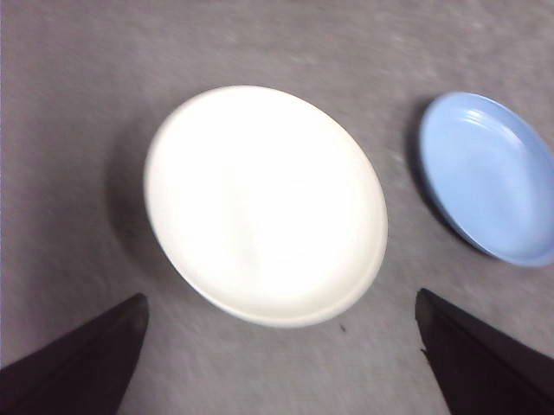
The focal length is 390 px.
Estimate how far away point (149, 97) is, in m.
0.341
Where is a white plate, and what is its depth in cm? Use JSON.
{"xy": [266, 202], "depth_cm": 34.3}
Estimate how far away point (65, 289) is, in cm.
26.5
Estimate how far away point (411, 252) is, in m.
0.381
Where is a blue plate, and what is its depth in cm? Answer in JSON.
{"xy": [490, 176], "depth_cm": 45.3}
